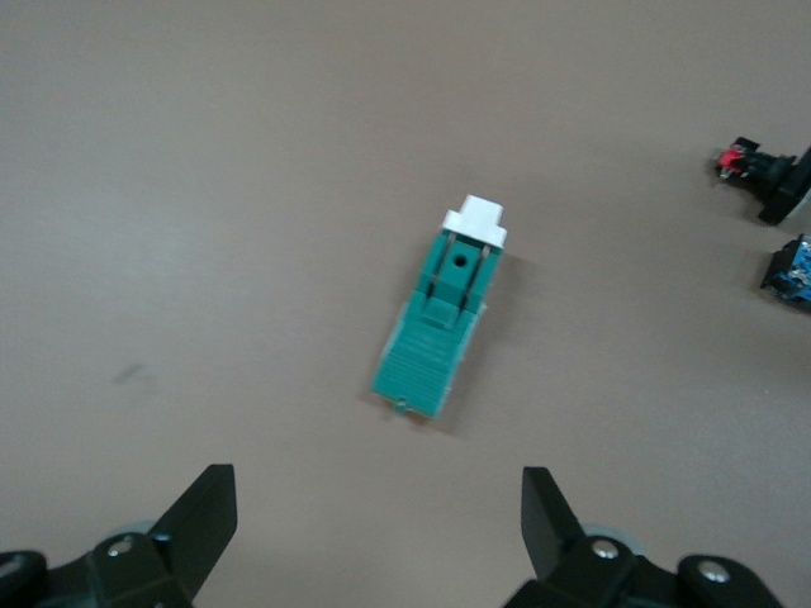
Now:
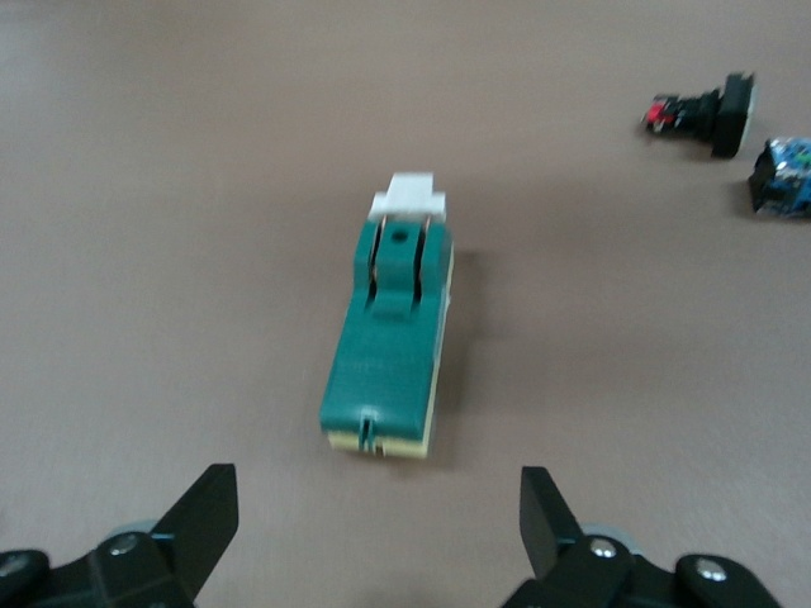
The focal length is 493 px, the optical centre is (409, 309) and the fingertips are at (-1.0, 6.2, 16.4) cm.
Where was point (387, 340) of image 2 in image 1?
[428, 342]
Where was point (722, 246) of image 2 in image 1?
[716, 313]
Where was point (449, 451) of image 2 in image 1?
[453, 420]
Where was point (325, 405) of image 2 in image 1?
[372, 381]
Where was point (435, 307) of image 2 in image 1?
[470, 320]
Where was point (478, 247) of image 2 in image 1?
[523, 255]
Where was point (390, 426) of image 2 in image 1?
[416, 407]
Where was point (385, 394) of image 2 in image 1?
[417, 384]
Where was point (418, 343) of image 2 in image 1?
[450, 349]
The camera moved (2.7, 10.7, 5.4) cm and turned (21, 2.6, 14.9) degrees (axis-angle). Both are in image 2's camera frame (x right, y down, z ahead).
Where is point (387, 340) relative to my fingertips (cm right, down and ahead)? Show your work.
Same point in image 1: (428, 342)
Lens distortion: small
With the camera's turn undone = (428, 342) rotated by (-21, -2.6, -14.9) degrees = (440, 531)
Parallax in y = 531 − 340 = 191 px
Pixels from centre = 531 − 309 = 222 px
Depth = (focal length × move down − pixels from centre × move ahead) / parallax = (493 × 10.7 − 222 × 5.4) / 191 = (5275.1 − 1198.8) / 191 = 4076.3 / 191 = 21.3 cm
Right of the camera = (x − centre x) × depth / focal length = (387 − 409) × 21.3 / 493 = -1.0 cm
Down from the camera = (y − centre y) × depth / focal length = (340 − 309) × 21.3 / 493 = 1.3 cm
Offset = (right, down, depth) − fingertips = (-1.0, 1.3, 21.3) − (-1.0, 6.2, 16.4) = (0.0, -4.9, 4.9) cm
Between the fingers? no
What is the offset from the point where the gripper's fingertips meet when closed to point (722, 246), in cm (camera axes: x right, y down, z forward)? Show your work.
Same point in image 1: (716, 313)
Lens distortion: small
With the camera's turn undone = (716, 313) rotated by (-21, -2.6, -14.9) degrees = (712, 417)
Parallax in y = 417 − 246 = 171 px
Pixels from centre = 417 − 309 = 108 px
Depth = (focal length × move down − pixels from centre × move ahead) / parallax = (493 × 10.7 − 108 × 5.4) / 171 = (5275.1 − 583.2) / 171 = 4691.9 / 171 = 27.4 cm
Right of the camera ≈ 17.6 cm
Down from the camera ≈ -3.6 cm
Offset = (right, down, depth) − fingertips = (17.6, -3.6, 27.4) − (-1.0, 6.2, 16.4) = (18.6, -9.8, 11.0) cm
Between the fingers? no
